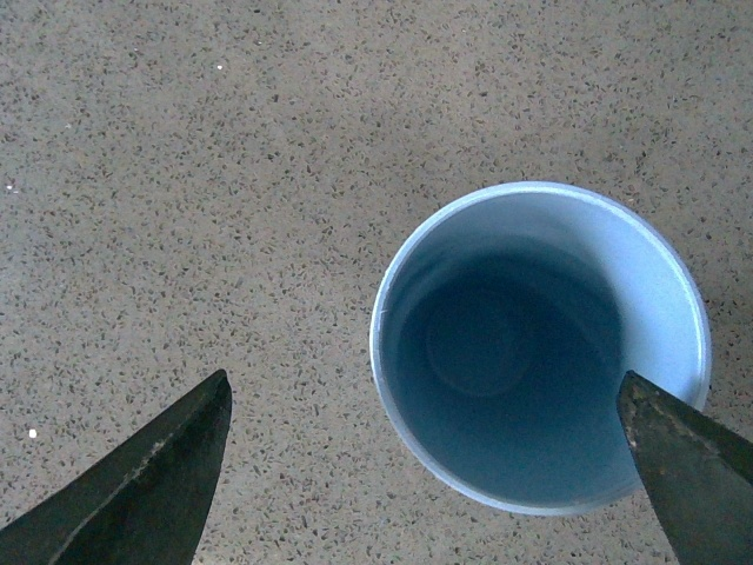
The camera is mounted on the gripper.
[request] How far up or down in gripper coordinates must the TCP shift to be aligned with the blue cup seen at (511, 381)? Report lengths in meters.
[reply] down: 0.069
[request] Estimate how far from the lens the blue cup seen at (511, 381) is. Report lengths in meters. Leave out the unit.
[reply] 0.207
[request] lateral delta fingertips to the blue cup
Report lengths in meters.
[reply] right: 0.051
